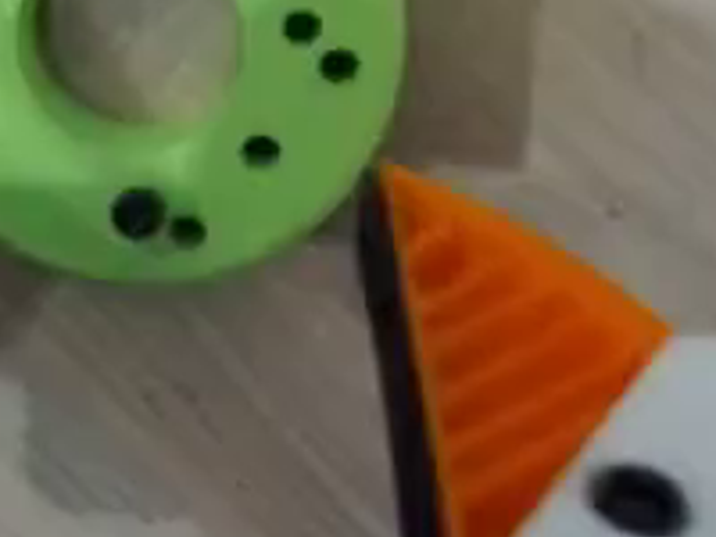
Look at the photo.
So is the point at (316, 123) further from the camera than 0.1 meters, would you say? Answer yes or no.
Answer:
Yes
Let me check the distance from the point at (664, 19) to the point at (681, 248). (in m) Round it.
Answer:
About 0.04 meters
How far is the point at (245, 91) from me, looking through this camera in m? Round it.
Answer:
About 0.21 meters
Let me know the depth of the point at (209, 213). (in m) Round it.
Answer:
About 0.22 meters
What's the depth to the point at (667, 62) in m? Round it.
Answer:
About 0.24 meters
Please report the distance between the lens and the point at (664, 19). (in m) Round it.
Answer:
About 0.23 meters
